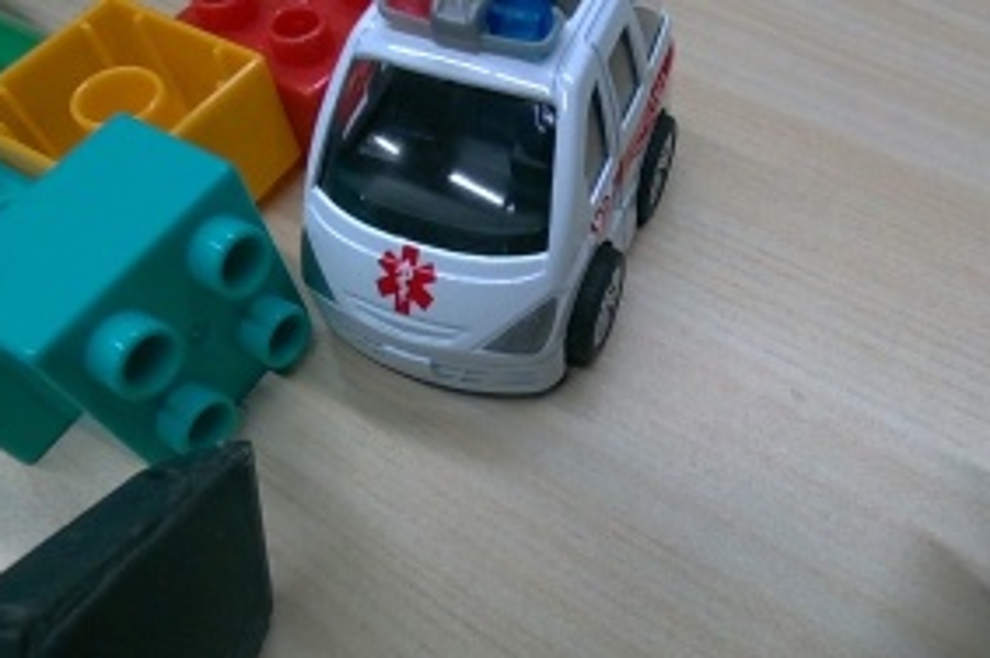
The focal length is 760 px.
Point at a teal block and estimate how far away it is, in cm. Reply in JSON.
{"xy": [124, 278], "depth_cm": 8.3}
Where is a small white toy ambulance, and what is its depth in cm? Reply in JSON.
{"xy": [495, 145], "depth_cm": 9.3}
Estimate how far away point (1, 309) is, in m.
0.080
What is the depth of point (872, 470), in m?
0.105
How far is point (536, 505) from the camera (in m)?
0.103
